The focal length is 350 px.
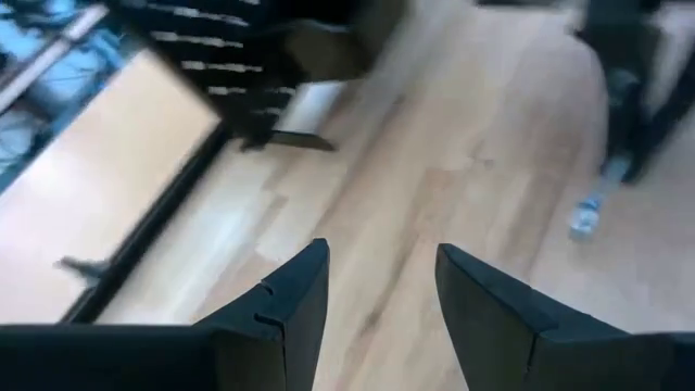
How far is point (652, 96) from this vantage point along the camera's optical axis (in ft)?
0.576

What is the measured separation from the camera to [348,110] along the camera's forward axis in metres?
0.335

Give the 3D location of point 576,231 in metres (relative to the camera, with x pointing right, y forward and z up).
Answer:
(0.118, 0.183, -0.017)

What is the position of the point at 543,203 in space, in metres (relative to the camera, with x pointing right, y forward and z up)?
(0.110, 0.199, -0.003)

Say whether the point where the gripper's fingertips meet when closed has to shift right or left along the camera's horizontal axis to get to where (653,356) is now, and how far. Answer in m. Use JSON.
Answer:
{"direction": "right", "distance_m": 0.023}

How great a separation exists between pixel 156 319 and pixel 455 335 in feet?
0.953

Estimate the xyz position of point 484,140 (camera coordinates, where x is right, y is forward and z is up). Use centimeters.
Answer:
(9.3, 24.2, 4.0)

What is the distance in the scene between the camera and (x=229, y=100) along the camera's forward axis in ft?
0.994

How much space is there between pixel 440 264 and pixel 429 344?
0.360ft

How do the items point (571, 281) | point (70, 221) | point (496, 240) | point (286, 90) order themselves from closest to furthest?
point (571, 281) < point (496, 240) < point (286, 90) < point (70, 221)

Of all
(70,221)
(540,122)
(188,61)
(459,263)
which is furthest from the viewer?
(70,221)

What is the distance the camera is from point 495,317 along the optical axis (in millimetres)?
69

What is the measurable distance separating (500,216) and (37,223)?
0.673 meters

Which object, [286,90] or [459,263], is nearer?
[459,263]

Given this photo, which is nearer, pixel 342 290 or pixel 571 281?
pixel 571 281

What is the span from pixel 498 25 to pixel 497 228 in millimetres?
197

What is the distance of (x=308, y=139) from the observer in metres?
0.327

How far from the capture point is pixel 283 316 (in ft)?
0.201

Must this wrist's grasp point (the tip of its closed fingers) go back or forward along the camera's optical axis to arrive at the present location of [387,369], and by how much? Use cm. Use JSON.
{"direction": "forward", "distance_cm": 8.0}

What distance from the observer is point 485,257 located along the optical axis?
0.198 meters

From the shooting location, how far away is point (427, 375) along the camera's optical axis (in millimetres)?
179

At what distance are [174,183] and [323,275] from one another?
14.16 inches

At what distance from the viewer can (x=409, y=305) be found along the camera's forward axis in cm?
20.3

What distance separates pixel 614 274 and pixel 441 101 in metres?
0.172

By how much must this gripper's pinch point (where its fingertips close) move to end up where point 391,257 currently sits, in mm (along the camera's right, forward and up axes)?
(16, 116, -19)

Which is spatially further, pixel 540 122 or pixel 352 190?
pixel 352 190

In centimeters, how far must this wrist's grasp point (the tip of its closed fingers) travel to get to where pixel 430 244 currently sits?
11.6
